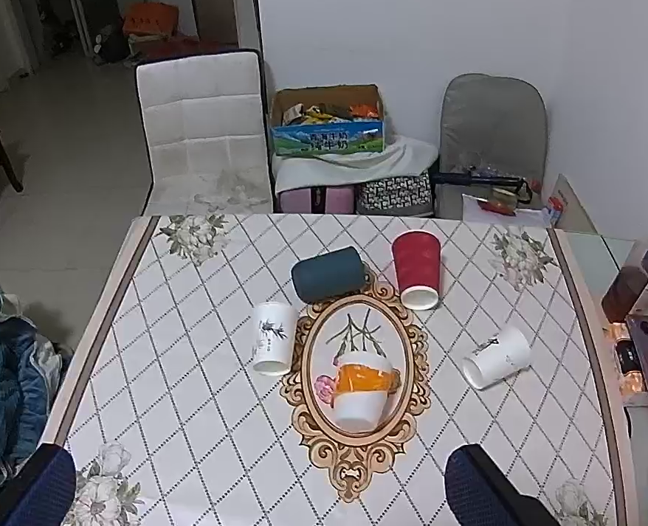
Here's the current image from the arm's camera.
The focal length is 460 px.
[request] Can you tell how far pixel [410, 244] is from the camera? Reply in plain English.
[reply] The camera is 727 mm from pixel [410, 244].
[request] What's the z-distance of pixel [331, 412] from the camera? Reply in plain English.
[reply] Estimated at 591 mm.
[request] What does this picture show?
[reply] It shows several cups scattered on a table with a diamond-patterned, floral covering.
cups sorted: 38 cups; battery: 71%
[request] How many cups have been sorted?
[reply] 38 cups have been sorted.
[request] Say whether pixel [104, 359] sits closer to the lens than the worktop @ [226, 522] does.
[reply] Nope.
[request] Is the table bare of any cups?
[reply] No, it has cups on it.
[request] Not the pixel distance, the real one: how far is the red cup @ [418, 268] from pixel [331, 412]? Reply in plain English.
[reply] About 263 mm.
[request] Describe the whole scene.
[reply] A table with a patterned covering holds white, red, dark teal and orange-and-white cups, some lying on their sides. Behind it are a white padded chair, a grey chair and an open cardboard box full of small items. Two dark rounded shapes poke in at the bottom edge, and a tiled floor is visible on the left.
